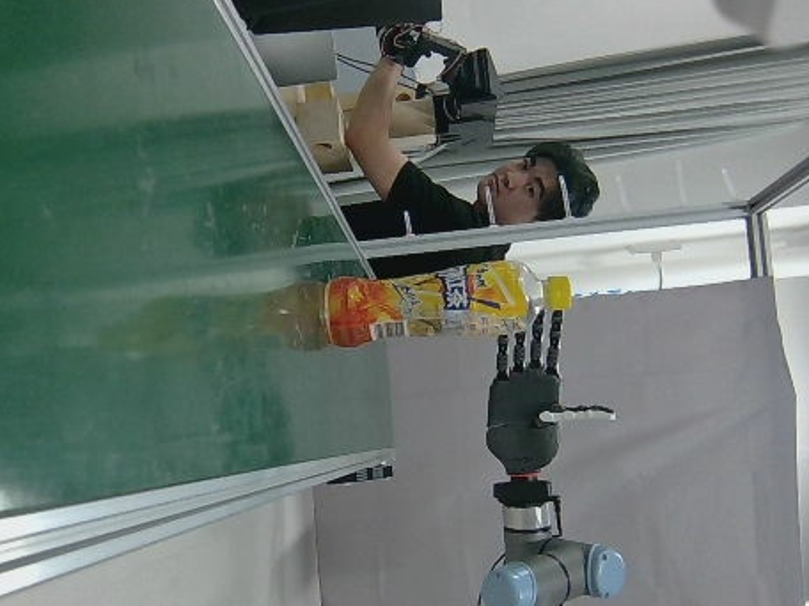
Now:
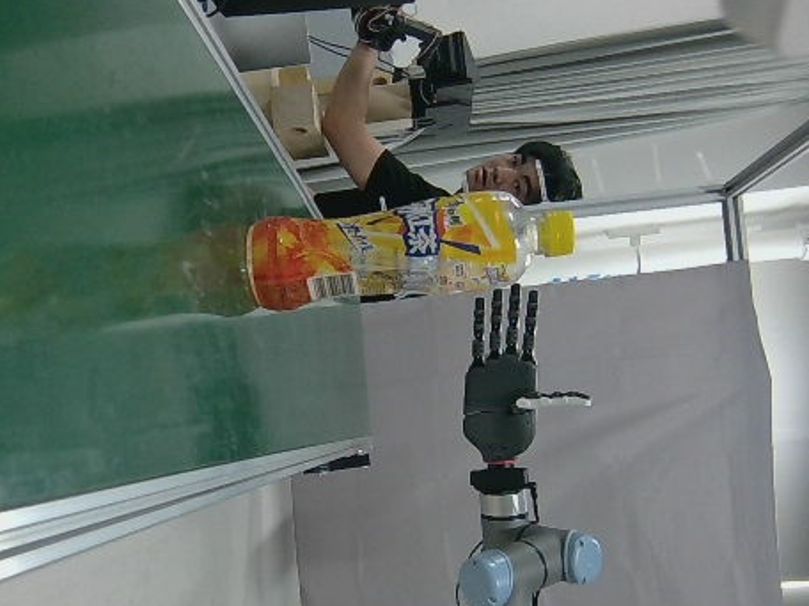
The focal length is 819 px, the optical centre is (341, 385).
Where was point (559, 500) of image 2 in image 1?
[582, 514]
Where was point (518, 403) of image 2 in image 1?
[542, 416]
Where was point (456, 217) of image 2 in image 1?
moved
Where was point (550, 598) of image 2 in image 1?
out of view
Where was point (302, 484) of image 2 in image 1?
[324, 496]
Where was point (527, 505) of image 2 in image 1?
[550, 519]
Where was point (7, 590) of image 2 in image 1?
[46, 592]
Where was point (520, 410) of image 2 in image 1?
[544, 423]
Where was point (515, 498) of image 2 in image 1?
[538, 511]
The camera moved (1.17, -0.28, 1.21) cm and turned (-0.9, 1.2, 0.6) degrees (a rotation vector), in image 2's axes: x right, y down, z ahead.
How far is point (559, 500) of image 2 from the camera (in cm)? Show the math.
Match in image 1: (582, 514)
Lens distortion: small
Corrected for the turn = (582, 514) rotated by (0.9, -1.2, -0.6) degrees = (564, 498)
Parallax in x = 564 - 559 = 5 px, too small to triangulate
Depth by eye ~ 161.4 cm
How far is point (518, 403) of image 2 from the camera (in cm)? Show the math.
Match in image 1: (542, 416)
Lens distortion: small
Corrected for the turn = (542, 416) rotated by (0.9, -1.2, -0.6) degrees = (524, 401)
Parallax in x = 524 - 518 = 6 px, too small to triangulate
Depth by eye ~ 125.5 cm
